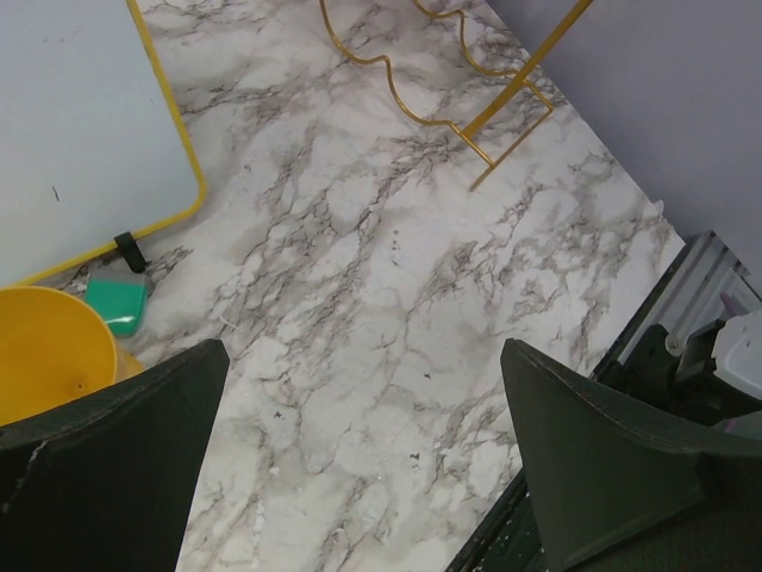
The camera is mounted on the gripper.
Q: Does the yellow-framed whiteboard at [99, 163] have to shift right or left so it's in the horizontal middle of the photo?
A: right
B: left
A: A: right
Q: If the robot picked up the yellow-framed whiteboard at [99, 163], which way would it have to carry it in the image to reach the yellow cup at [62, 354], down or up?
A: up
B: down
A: B: down
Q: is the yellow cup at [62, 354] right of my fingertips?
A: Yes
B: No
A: B: No
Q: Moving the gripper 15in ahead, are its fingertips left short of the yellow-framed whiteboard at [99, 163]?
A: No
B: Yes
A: A: No
